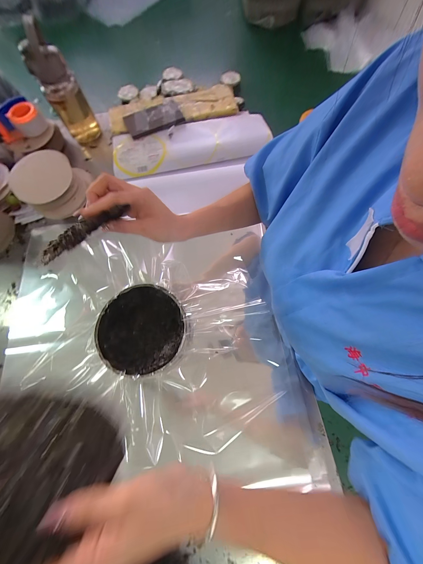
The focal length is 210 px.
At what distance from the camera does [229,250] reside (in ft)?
2.16

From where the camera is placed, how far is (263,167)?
398 millimetres

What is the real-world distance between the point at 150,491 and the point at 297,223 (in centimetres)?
33.5

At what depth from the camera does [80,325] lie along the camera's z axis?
506 mm

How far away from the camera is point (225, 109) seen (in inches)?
27.45

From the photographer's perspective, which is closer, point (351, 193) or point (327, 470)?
point (351, 193)

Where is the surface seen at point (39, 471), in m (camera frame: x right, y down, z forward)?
(-0.167, 0.185, 0.207)

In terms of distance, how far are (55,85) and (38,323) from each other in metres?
0.66

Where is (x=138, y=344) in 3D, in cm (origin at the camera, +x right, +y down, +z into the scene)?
(-16.1, 13.9, 47.0)

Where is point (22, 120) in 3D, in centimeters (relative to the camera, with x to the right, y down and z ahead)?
(-56.0, -47.8, 63.0)

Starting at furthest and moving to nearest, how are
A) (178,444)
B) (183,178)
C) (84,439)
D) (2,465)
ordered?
(183,178) → (178,444) → (84,439) → (2,465)

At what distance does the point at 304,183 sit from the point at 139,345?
1.422 feet

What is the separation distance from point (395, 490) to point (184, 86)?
1574 millimetres

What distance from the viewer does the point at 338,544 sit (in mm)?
207

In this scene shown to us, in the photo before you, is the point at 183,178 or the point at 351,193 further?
the point at 183,178

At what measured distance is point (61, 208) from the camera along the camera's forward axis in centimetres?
54.5

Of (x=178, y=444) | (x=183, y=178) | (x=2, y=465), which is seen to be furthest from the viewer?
(x=183, y=178)

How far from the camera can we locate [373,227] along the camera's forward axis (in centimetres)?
17.5

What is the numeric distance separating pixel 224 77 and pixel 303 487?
229.0 centimetres

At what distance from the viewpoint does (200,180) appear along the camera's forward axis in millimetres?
626

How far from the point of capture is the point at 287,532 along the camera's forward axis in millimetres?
207

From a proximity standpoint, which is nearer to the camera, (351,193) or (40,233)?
(351,193)

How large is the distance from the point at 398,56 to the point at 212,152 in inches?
20.28
